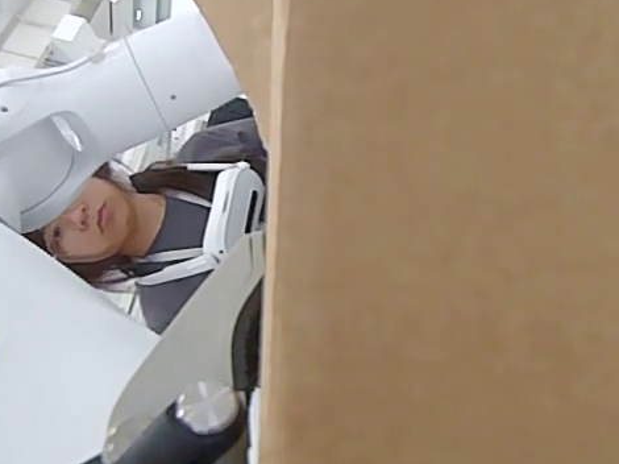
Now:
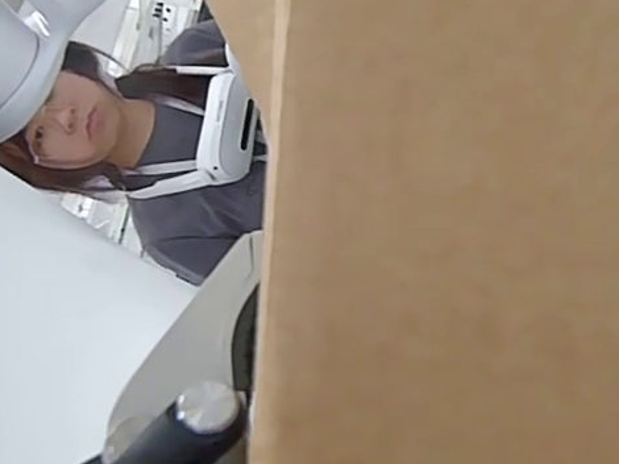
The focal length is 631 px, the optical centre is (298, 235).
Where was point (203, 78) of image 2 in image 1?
[211, 174]
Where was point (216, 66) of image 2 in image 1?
[224, 162]
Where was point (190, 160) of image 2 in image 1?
[197, 247]
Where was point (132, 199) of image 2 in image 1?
[141, 286]
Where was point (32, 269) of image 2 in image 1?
[61, 334]
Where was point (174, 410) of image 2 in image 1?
on the gripper
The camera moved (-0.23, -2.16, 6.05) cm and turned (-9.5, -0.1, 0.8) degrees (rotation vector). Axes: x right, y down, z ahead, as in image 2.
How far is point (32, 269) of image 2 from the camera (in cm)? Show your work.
Same point in image 1: (61, 334)
Lens distortion: small
Without the rotation = (61, 334) rotated by (9.5, 0.1, -0.8) degrees = (66, 232)
Parallax in y = 232 - 269 = -37 px
Pixels from centre = 232 - 235 = -3 px
Depth = (focal length · move down - pixels from centre · move ahead) / parallax = (631 · (-2.16) - (-3) · 6.05) / (-37) = (-1362.96 - (-18.15)) / (-37) = -1344.81 / (-37) = 36.3 cm
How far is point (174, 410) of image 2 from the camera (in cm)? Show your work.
Same point in image 1: it moves with the camera, so can't triangulate
Depth by eye ≈ 8.2 cm
